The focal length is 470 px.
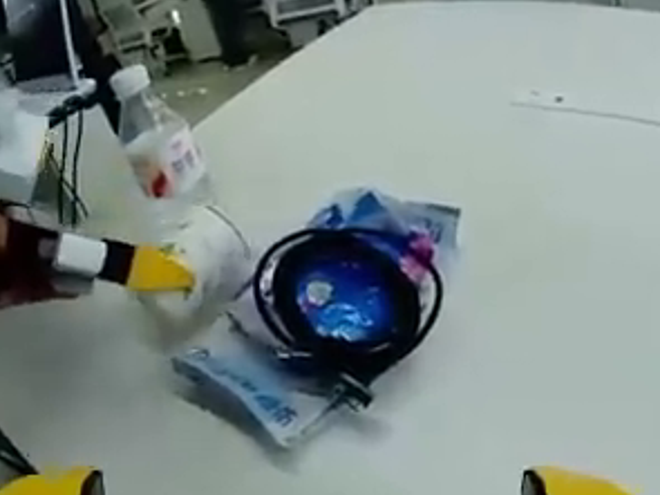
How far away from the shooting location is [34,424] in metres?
0.30

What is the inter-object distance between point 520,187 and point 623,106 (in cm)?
23.4

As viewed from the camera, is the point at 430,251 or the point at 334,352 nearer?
the point at 334,352

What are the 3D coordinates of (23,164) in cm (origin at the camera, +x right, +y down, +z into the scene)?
(-18.7, -5.3, 24.3)

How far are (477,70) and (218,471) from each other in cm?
61.0

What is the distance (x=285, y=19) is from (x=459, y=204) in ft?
9.72

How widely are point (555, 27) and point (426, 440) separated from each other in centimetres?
82.2

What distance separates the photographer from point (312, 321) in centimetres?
29.6

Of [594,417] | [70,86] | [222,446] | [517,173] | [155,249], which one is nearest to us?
[594,417]

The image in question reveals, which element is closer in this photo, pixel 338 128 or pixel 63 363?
pixel 63 363

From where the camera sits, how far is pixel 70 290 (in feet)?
0.90

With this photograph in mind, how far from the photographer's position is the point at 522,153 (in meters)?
0.44

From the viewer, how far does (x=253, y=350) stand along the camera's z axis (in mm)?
304

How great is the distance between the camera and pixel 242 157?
1.861 feet

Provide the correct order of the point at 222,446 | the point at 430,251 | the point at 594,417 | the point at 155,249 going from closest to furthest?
1. the point at 594,417
2. the point at 222,446
3. the point at 155,249
4. the point at 430,251

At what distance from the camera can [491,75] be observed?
61.3 centimetres

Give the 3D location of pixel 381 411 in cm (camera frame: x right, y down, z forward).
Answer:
(3.1, 9.5, 26.5)

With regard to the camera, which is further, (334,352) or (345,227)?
(345,227)

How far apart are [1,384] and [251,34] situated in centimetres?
368.2

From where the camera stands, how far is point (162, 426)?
286 mm

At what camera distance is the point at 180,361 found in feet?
0.95

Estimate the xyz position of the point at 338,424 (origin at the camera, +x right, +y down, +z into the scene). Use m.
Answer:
(0.006, 0.103, 0.264)

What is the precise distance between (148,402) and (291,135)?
0.38m
